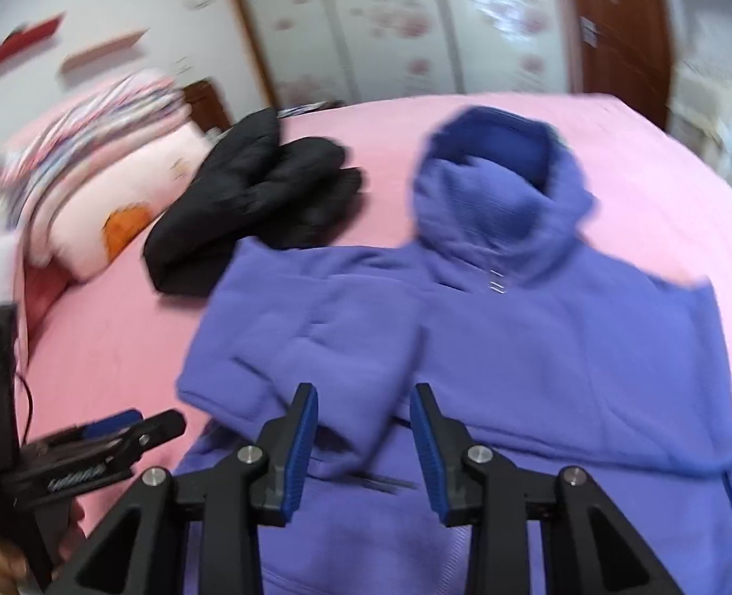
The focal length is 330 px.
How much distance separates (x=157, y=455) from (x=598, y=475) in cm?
37.4

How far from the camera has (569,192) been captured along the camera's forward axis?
11.17 inches

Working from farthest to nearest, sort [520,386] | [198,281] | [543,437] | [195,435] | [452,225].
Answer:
1. [198,281]
2. [452,225]
3. [195,435]
4. [520,386]
5. [543,437]

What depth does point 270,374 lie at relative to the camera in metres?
0.218

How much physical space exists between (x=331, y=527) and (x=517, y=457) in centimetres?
13.3

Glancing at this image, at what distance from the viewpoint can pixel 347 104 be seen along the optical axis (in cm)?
196.4

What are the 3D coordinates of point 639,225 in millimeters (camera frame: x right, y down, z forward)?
(365, -99, 318)

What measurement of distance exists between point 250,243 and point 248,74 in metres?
2.287

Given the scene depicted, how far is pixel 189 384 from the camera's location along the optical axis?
8.51 inches

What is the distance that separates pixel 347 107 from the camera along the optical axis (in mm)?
1405

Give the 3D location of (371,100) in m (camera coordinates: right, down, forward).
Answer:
(0.036, -1.307, 1.898)

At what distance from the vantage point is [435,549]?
0.154m

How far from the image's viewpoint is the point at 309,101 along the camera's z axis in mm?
2037

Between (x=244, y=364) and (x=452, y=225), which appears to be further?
(x=452, y=225)

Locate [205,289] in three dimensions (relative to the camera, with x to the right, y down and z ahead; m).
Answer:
(-0.217, -0.012, 0.407)

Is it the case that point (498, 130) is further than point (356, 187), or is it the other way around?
point (356, 187)

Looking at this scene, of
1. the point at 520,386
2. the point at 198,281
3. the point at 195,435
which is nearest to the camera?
the point at 520,386

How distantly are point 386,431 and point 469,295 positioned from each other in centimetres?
15.2

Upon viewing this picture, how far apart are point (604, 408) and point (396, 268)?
25.0cm

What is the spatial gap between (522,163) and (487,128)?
0.215 ft

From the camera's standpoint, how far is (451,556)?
14.8 cm

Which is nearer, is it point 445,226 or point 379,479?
point 379,479

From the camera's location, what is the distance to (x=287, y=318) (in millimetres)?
253
